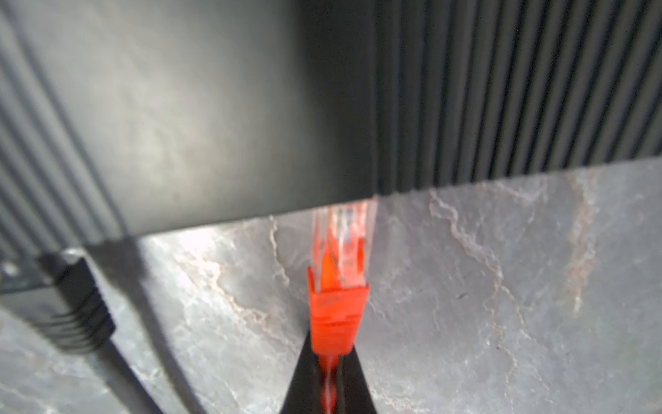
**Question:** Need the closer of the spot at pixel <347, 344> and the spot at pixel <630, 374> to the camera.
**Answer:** The spot at pixel <347, 344>

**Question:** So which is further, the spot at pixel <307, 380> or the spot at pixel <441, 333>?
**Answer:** The spot at pixel <441, 333>

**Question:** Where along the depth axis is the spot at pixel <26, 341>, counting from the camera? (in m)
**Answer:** About 0.079 m

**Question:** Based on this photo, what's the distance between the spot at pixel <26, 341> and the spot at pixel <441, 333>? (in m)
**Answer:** About 0.142 m

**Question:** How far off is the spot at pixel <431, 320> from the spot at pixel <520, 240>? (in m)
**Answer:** About 0.041 m

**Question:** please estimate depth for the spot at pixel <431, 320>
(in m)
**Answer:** About 0.101 m

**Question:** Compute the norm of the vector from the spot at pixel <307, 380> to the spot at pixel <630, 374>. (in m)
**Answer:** About 0.191 m

